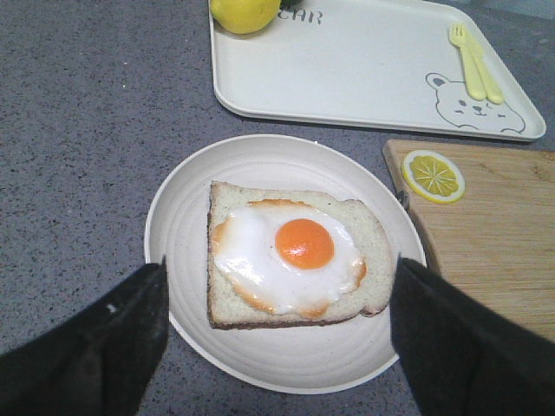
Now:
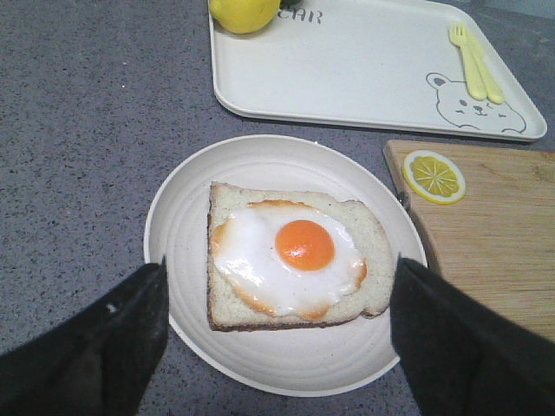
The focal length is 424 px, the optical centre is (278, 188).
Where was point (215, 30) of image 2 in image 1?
[215, 31]
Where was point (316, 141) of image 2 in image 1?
[315, 141]
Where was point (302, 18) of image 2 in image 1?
[302, 19]
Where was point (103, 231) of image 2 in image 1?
[104, 230]
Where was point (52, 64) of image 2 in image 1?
[53, 64]
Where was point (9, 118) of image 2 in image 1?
[10, 117]
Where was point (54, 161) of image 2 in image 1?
[55, 160]
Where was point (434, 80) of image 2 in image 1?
[434, 80]
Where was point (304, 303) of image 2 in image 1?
[304, 302]
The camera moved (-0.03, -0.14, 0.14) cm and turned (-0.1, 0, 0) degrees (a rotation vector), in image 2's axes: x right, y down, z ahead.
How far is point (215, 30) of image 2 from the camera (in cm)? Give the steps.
Match in image 1: (215, 31)
Lens distortion: small
Without the rotation = (215, 31) rotated by (0.1, 0, 0) degrees = (215, 30)
Shift in x = 215 - 215 = 0 px, too small to triangulate
Depth by eye ≈ 46.4 cm
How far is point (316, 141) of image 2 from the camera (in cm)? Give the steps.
Match in image 1: (315, 141)
Lens distortion: small
Without the rotation = (315, 141) rotated by (0.1, 0, 0) degrees = (315, 140)
Shift in x = 315 - 316 = -1 px, too small to triangulate
Depth by eye ≈ 40.1 cm
